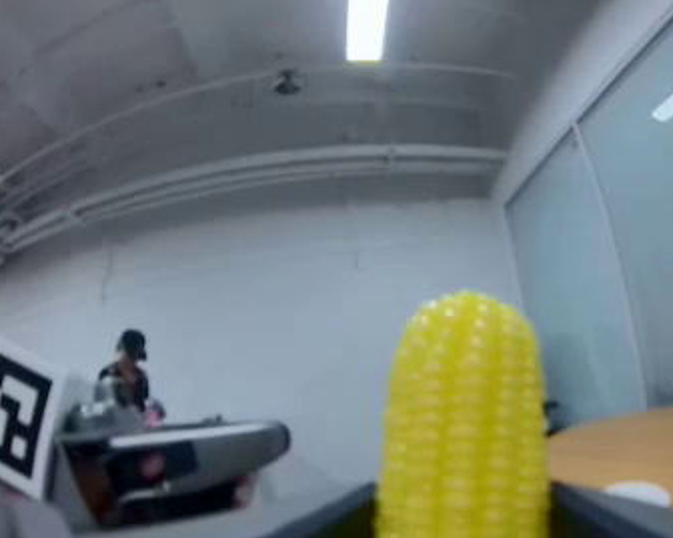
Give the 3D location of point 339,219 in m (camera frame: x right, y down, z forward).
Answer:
(0.019, -0.434, 2.767)

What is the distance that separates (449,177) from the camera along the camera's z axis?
281.5 centimetres

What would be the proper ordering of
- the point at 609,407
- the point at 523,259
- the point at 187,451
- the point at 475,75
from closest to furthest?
the point at 187,451
the point at 609,407
the point at 523,259
the point at 475,75

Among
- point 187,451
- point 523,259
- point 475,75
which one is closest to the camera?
point 187,451

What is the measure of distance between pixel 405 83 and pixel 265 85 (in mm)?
1162

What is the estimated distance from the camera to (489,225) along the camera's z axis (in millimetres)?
2579

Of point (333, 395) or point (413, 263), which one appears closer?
point (333, 395)

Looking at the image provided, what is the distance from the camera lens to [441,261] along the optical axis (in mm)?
2519

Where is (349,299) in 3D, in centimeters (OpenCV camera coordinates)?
(10.0, 23.9, 251.6)

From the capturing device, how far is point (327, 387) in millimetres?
2307

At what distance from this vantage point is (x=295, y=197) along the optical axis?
2894 millimetres

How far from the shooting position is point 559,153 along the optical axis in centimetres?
155.7

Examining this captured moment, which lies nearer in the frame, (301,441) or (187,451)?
(187,451)

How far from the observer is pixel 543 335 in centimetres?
181.6

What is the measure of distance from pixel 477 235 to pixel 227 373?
95.84 inches

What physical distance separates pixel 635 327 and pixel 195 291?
3.16 metres

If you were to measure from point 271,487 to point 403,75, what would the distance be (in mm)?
3520

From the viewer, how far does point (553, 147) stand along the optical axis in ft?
5.22

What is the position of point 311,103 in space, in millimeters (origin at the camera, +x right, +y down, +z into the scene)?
(-267, -1349, 2539)

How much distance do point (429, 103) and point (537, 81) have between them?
3.013 ft

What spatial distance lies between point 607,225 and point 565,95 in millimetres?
906

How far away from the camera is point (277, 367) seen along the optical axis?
2.42 meters
